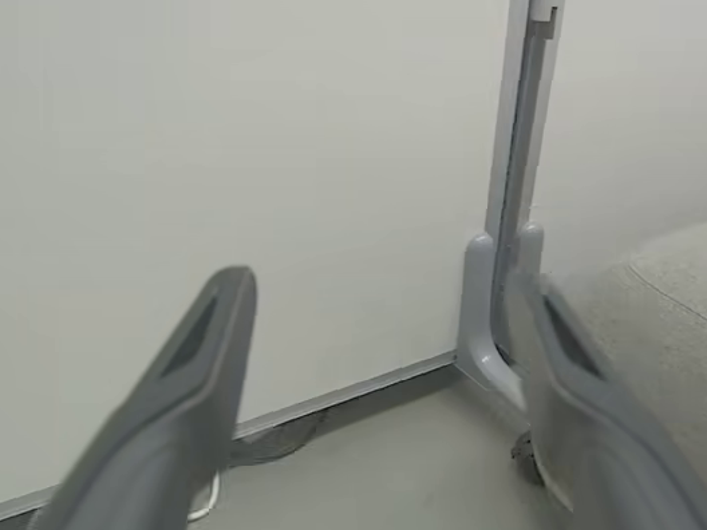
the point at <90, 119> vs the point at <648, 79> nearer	The point at <90, 119>
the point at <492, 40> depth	66.7 centimeters
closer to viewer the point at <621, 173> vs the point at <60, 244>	The point at <60, 244>
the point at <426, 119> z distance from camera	67.1 centimeters
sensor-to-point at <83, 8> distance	48.9 centimeters
